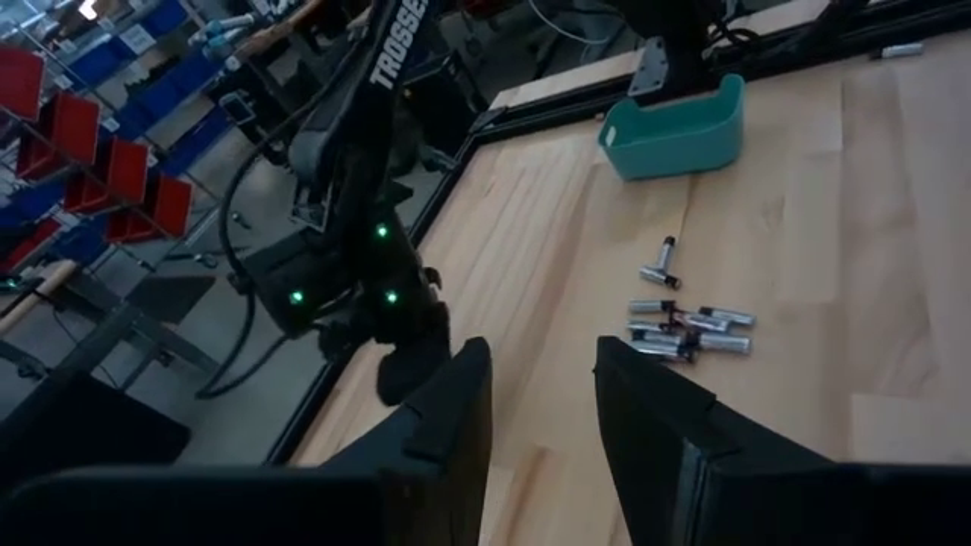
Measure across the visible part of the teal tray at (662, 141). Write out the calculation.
Real span ≈ 14.3 cm
Edges: (605, 149), (742, 117)
Span in the image = √((742 - 605)² + (149 - 117)²) = 141 px
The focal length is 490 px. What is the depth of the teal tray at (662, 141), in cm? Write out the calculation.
Depth = focal length · real span / span in the image = 490 · 14.3 / 141 = 49.7 cm
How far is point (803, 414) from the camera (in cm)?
33.6
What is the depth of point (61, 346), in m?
2.387
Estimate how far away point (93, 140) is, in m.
3.127
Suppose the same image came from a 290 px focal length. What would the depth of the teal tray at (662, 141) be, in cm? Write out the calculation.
Depth = focal length · real span / span in the image = 290 · 14.3 / 141 = 29.4 cm
